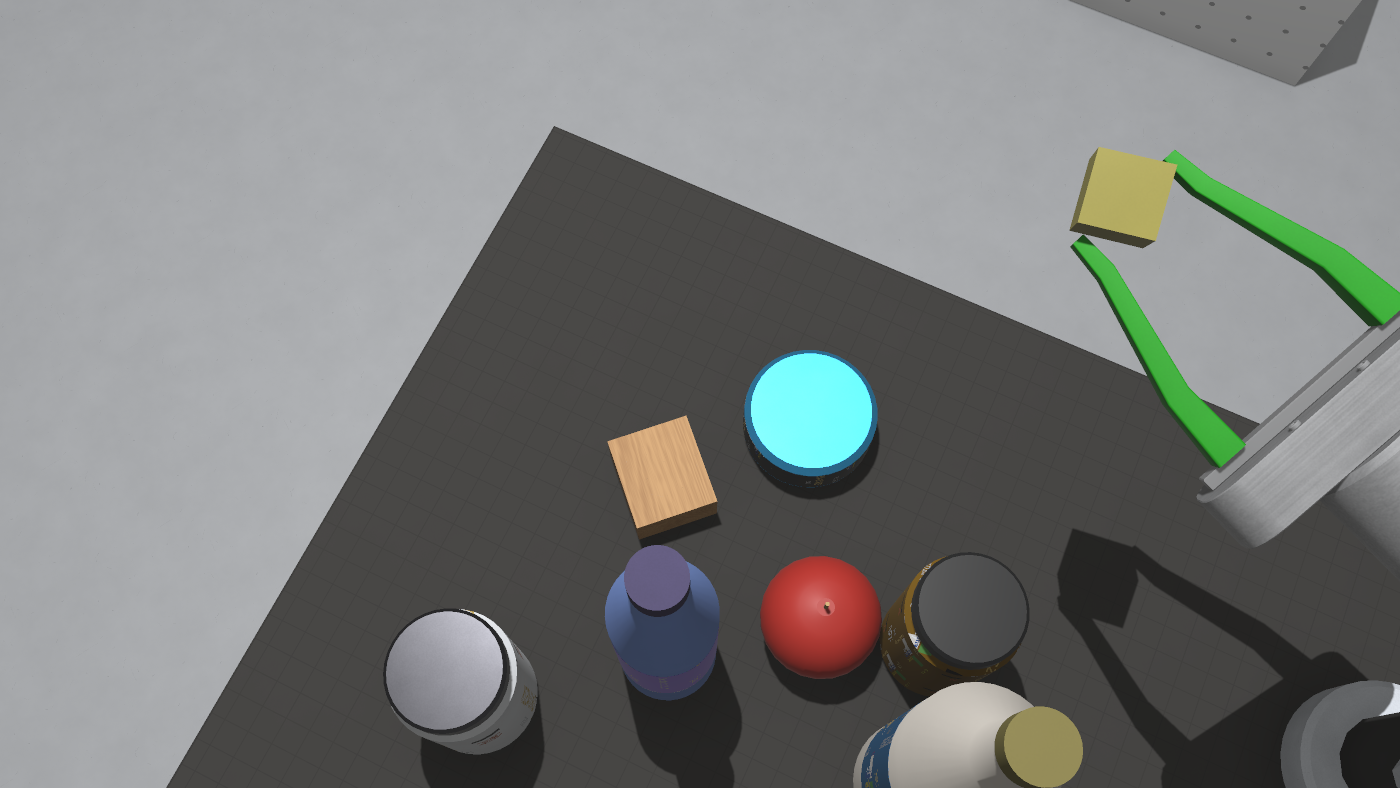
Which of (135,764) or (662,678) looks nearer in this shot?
(662,678)

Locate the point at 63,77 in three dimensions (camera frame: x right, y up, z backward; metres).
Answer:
(-0.962, 0.479, -1.939)

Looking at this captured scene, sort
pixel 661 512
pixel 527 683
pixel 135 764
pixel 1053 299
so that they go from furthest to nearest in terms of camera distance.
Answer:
1. pixel 1053 299
2. pixel 135 764
3. pixel 661 512
4. pixel 527 683

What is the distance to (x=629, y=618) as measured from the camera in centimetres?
63.2

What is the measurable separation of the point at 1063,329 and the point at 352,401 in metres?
0.997

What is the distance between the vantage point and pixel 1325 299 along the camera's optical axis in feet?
5.976

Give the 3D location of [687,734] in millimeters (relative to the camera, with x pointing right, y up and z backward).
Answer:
(-8, -207, -781)

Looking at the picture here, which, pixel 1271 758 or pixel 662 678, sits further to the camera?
pixel 1271 758

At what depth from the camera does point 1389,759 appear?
0.690m

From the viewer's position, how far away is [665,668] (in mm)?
656

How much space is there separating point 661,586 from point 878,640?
0.265m

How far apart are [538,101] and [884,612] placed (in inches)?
51.59

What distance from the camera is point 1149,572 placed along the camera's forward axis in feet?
2.675

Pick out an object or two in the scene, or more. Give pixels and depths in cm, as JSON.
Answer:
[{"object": "bottle", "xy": [972, 743], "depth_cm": 54.6}]

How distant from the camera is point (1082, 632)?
80.3 cm

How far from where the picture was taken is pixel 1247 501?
500mm

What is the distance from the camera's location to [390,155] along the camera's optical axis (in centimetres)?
189.6

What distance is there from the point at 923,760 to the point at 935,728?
0.015 m
